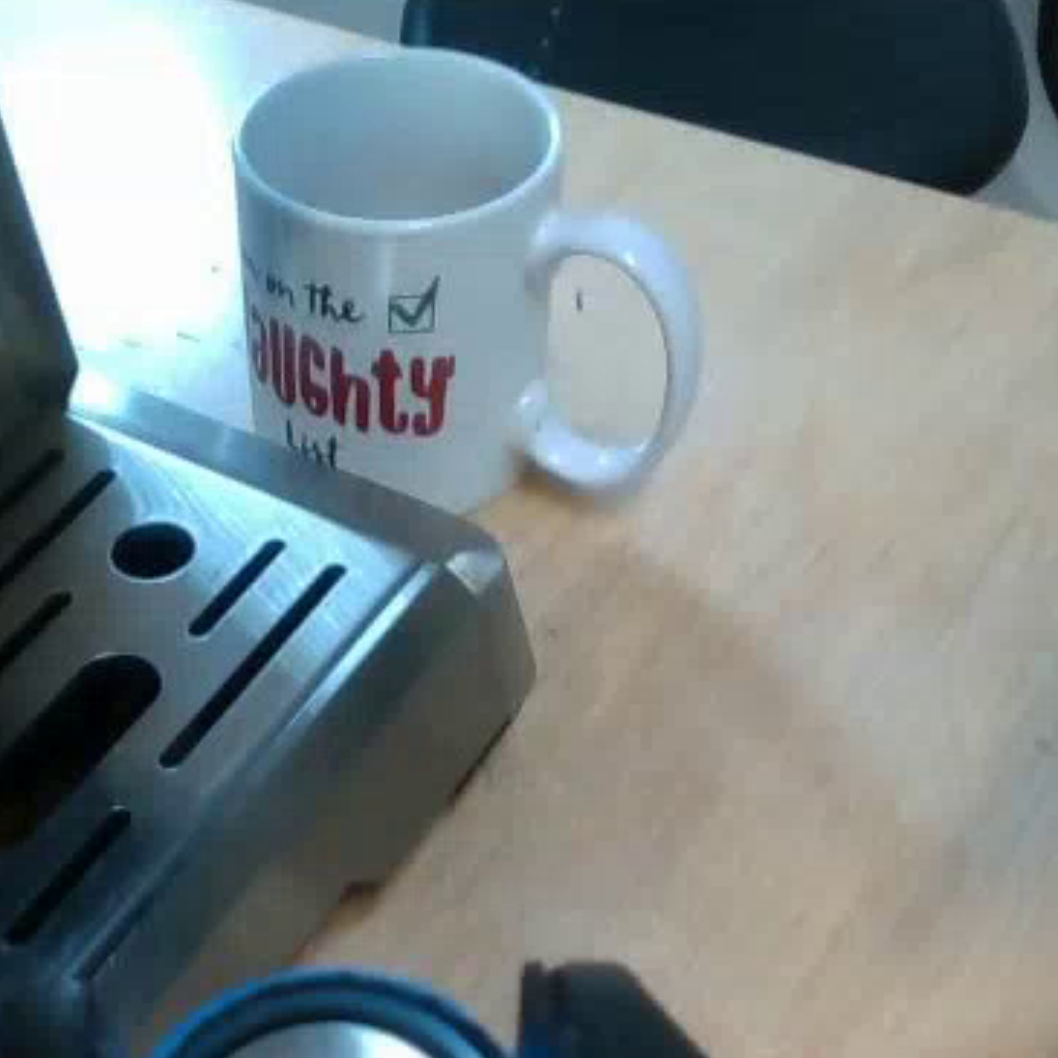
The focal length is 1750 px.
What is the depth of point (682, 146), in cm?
59.7
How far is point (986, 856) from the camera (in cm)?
39.5
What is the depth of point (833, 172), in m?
0.581
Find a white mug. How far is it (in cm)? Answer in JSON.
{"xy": [398, 175], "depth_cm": 47.4}
